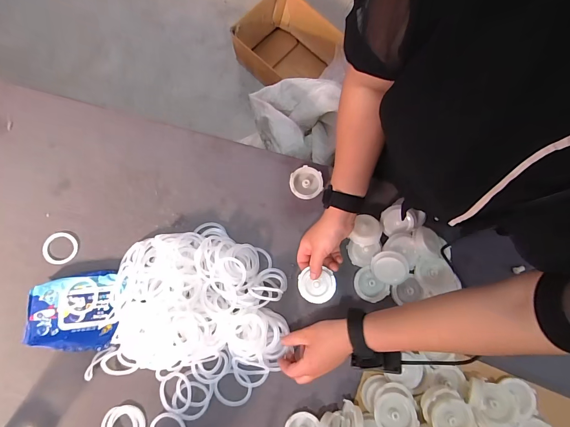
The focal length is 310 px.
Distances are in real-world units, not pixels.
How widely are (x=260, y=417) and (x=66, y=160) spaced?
0.578 meters

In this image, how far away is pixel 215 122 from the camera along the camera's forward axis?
1433mm

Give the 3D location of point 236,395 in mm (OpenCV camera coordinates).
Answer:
(-79, 294, 497)

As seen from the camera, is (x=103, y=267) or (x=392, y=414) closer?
(x=392, y=414)

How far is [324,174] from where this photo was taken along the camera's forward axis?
57.6 centimetres

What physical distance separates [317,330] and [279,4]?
4.674 feet

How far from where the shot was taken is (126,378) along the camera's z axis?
0.505 meters

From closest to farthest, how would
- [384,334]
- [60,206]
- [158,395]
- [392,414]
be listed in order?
[384,334], [392,414], [158,395], [60,206]

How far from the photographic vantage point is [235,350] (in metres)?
0.482

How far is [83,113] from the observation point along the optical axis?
1.973 feet

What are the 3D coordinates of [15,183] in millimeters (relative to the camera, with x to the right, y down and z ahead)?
(-510, -56, 584)

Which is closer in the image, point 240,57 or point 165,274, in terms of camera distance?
point 165,274

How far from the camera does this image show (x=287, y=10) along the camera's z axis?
1384 millimetres

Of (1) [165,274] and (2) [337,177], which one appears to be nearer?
(2) [337,177]

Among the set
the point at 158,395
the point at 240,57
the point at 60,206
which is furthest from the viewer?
the point at 240,57

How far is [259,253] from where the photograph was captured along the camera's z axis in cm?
54.3

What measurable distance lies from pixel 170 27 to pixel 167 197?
130.0cm

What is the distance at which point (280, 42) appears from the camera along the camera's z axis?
57.49 inches

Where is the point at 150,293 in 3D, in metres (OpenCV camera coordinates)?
(-0.209, 0.124, 0.479)

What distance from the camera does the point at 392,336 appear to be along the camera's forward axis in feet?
1.291

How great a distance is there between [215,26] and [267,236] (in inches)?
53.99

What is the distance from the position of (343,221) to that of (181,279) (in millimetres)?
265

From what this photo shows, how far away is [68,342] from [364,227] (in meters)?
0.517
